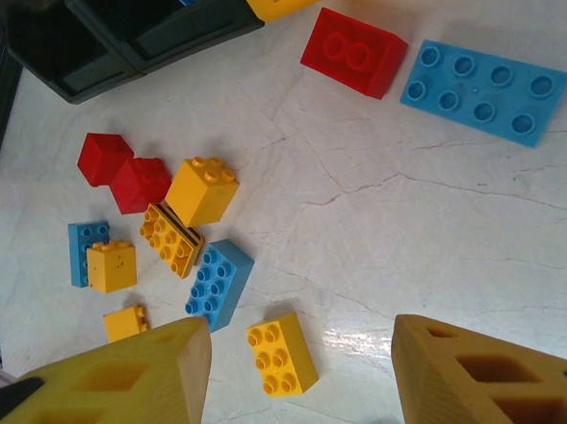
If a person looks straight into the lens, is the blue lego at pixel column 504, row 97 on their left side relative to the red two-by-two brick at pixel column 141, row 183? yes
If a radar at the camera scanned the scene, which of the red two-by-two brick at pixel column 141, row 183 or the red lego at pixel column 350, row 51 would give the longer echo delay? the red two-by-two brick
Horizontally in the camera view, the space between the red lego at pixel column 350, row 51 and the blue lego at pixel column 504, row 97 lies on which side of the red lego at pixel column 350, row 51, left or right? right
